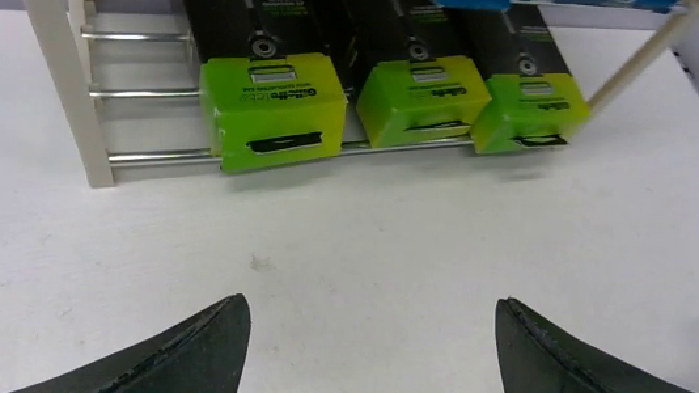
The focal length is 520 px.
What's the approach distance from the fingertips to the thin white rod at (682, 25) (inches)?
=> Around 12.4 inches to go.
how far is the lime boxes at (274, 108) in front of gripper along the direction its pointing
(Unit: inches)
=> 8.8 inches in the pointing direction.
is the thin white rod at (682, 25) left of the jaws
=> No
